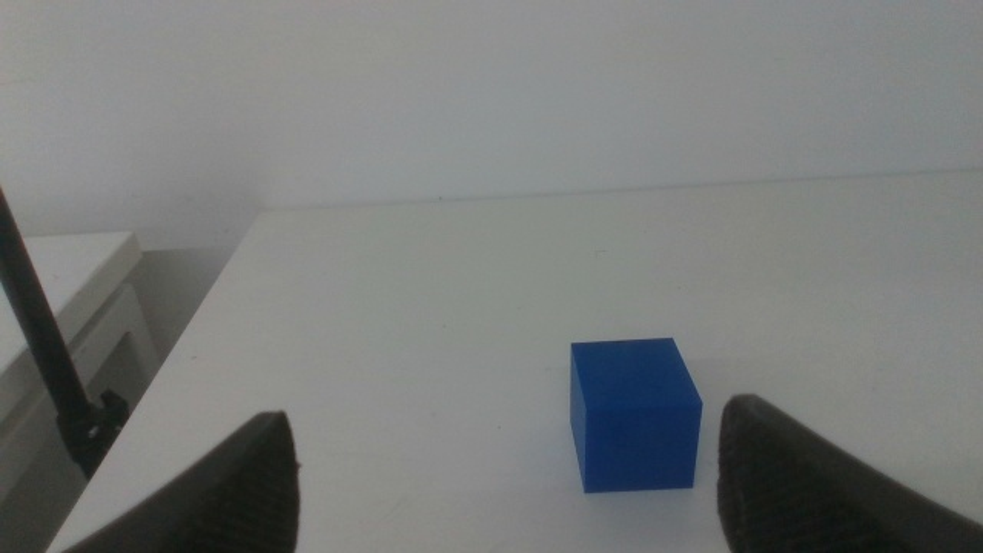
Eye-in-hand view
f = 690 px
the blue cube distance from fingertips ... 18.6 cm
